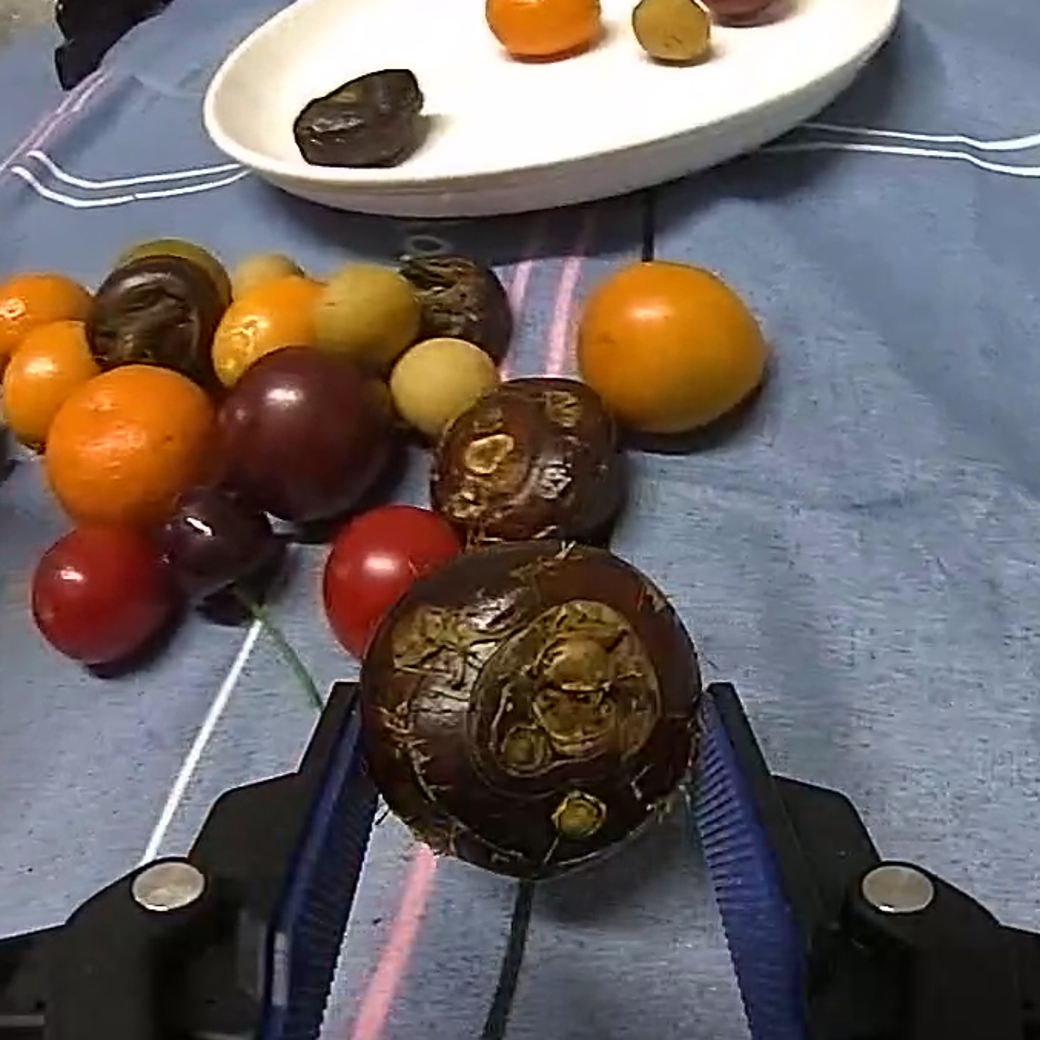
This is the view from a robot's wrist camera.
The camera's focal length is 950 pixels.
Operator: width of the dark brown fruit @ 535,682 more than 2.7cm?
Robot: Yes.
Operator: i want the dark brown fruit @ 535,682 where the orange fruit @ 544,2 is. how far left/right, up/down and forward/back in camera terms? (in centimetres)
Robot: 0.3 to the right, then 19.6 up, then 21.5 forward
